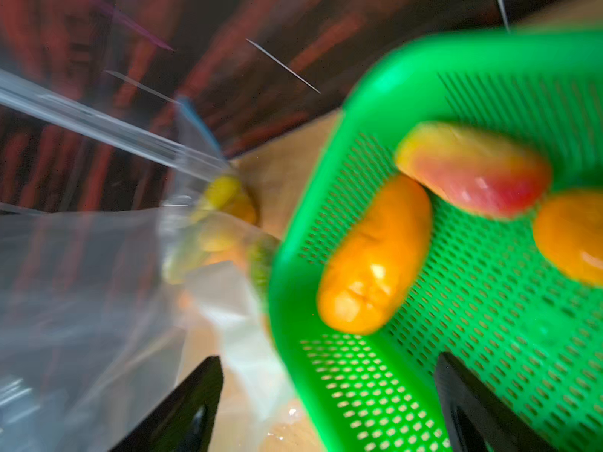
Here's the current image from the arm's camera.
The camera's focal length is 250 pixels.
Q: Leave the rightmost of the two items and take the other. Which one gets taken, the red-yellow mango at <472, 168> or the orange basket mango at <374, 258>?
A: the orange basket mango
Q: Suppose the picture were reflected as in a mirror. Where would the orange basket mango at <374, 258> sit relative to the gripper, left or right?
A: left
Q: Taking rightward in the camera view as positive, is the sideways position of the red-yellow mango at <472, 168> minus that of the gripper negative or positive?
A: positive
